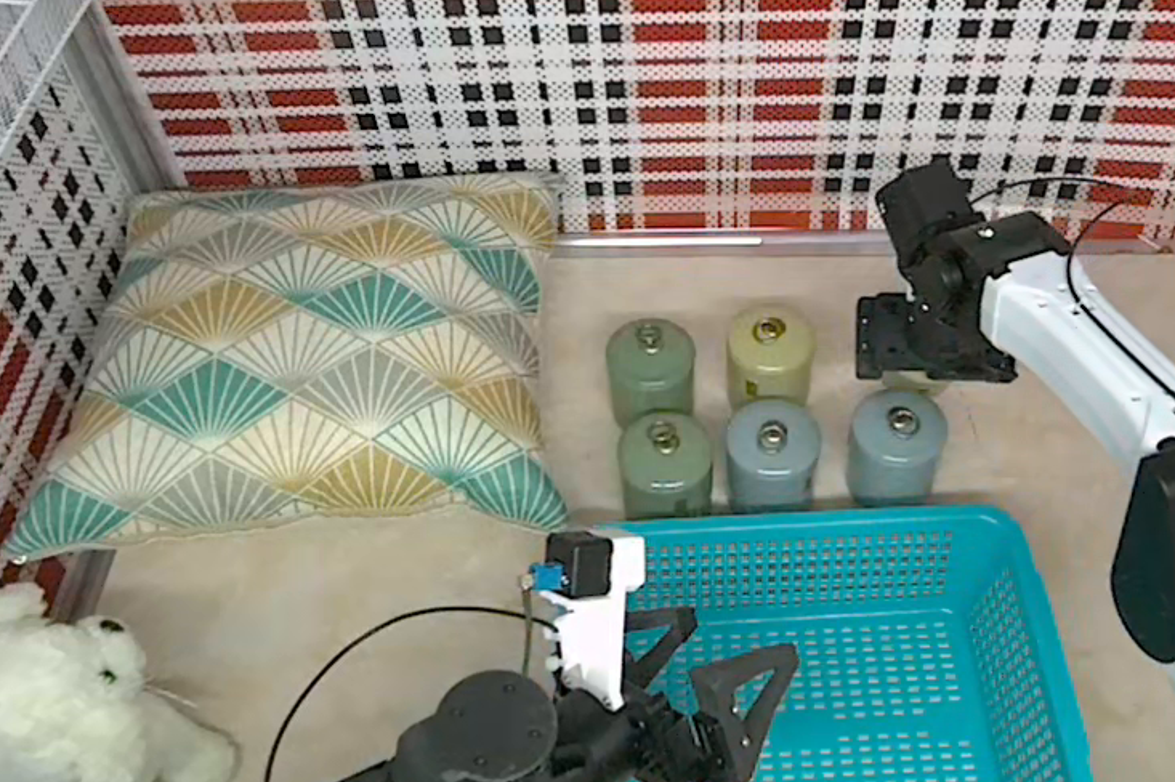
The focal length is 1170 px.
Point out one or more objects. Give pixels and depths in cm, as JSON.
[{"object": "geometric fan pattern pillow", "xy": [347, 351], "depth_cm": 93.6}, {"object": "teal plastic basket", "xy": [922, 715], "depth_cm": 91.2}]
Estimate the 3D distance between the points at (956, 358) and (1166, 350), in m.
0.24
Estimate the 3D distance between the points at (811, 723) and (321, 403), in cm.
46.0
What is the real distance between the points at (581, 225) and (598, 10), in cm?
27.7
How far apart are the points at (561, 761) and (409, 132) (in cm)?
76.3
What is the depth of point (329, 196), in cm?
108.7
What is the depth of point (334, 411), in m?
0.92
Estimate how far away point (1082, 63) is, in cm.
113.0
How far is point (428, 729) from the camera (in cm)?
53.8
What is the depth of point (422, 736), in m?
0.54
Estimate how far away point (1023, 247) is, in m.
0.76
